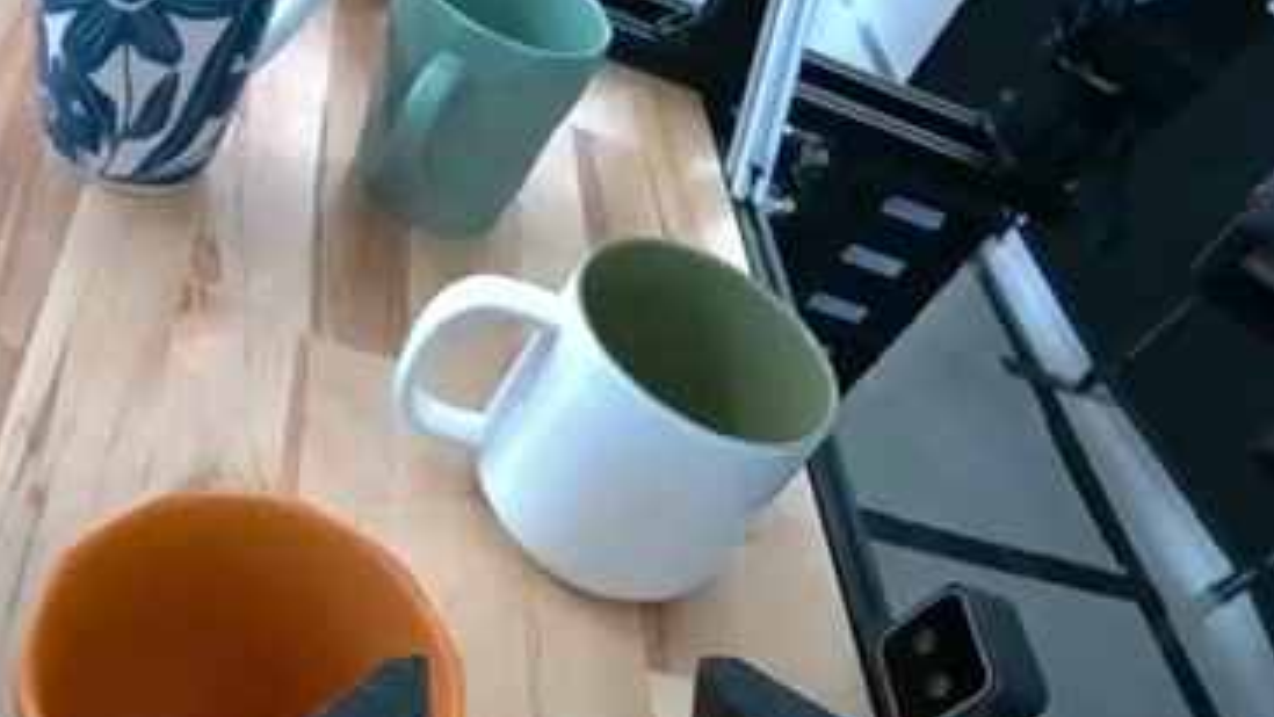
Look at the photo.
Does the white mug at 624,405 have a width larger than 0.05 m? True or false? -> true
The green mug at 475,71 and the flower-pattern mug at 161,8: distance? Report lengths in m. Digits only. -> 0.120
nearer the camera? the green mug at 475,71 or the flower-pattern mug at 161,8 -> flower-pattern mug
